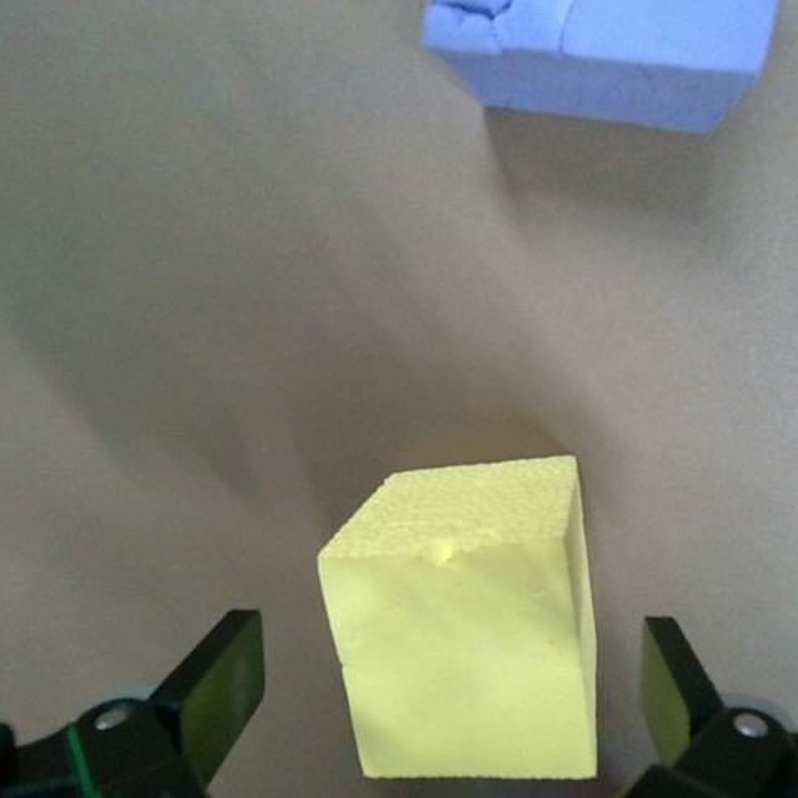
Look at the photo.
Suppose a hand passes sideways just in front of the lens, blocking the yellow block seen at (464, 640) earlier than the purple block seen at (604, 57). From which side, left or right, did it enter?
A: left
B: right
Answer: A: left
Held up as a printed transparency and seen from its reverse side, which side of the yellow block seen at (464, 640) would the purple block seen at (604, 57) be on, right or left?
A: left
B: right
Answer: A: left
